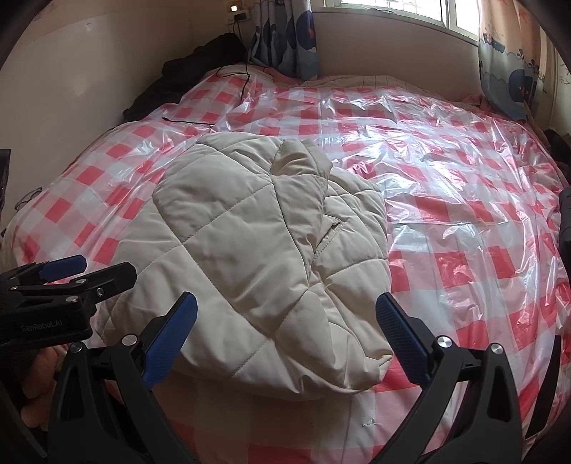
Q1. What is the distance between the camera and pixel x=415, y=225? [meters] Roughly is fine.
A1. Pixel x=415, y=225 sits 0.29 metres from the camera.

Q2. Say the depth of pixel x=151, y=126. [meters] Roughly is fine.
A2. The distance from the camera to pixel x=151, y=126 is 0.52 metres.

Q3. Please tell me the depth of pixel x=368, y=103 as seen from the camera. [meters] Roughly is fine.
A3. The depth of pixel x=368, y=103 is 0.62 metres.

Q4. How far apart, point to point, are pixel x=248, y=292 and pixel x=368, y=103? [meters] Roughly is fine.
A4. Straight-line distance, pixel x=248, y=292 to pixel x=368, y=103: 0.75 metres.

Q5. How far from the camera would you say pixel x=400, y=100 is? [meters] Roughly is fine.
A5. The camera sees pixel x=400, y=100 at a depth of 0.61 metres.

